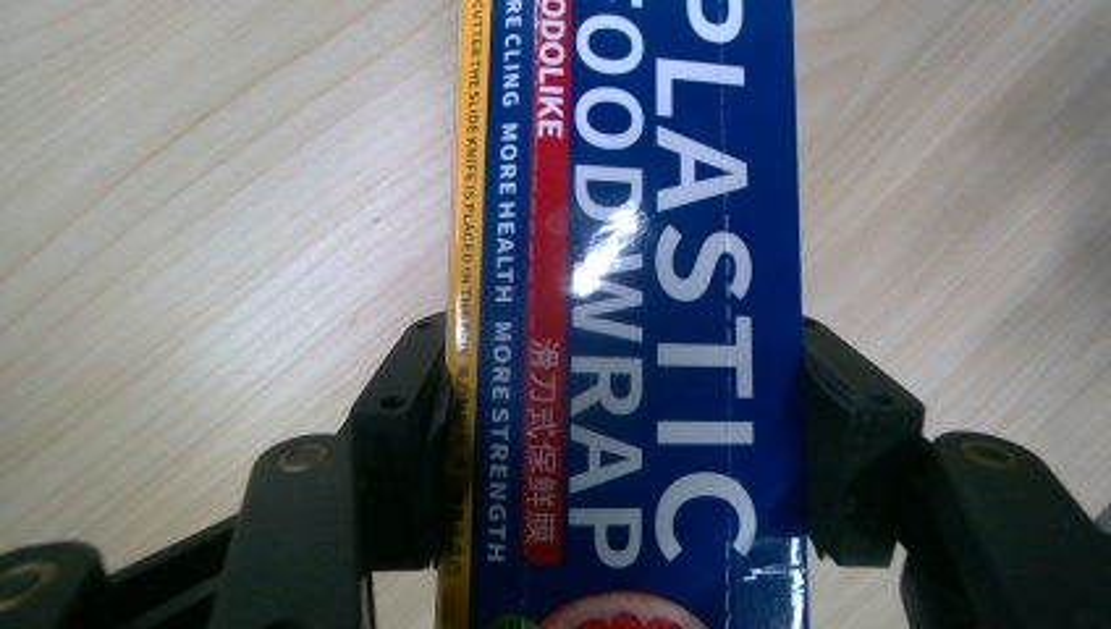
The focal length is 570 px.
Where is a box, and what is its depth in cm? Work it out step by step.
Pixel: (627, 310)
Edge pixels: (449, 314), (800, 314)
Apparent size = 800 - 449 = 351 px
Actual size ≈ 5.4 cm
Depth = focal length * actual size / apparent size = 570 * 5.4 / 351 = 8.8 cm
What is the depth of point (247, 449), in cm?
19.6
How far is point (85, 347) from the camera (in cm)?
18.4
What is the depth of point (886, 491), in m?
0.074
